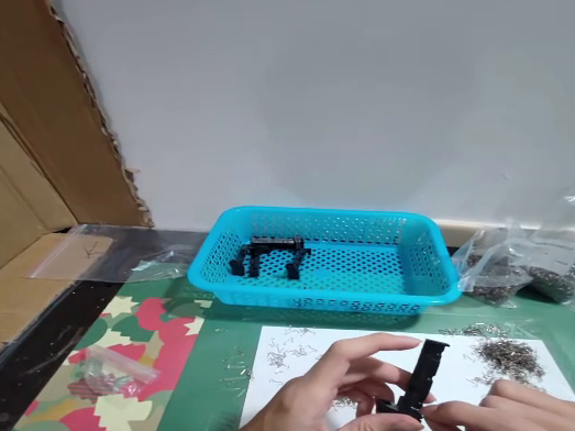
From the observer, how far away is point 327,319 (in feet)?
1.20

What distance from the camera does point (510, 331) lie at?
346 mm

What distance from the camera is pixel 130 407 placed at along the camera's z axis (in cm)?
26.4

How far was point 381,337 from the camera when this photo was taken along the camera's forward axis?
0.615 ft

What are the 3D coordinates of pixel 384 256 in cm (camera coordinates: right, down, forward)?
(13.5, 7.5, 48.2)

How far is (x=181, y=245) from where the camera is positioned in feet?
1.68

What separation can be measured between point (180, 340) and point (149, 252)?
0.655 ft

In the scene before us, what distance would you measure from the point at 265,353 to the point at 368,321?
12.4 cm

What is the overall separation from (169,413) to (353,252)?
13.23 inches

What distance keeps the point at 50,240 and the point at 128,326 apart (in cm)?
24.8

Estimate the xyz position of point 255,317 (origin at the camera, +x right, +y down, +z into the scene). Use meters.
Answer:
(-0.035, 0.149, 0.369)

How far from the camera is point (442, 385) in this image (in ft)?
0.96

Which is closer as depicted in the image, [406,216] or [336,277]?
[336,277]

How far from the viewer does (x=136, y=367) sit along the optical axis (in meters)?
0.30

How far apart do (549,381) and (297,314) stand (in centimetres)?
25.8

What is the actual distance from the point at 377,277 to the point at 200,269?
220mm

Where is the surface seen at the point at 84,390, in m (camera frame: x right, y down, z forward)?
(-0.182, 0.205, 0.281)

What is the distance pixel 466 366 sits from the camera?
30.5cm

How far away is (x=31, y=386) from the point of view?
28.8 centimetres
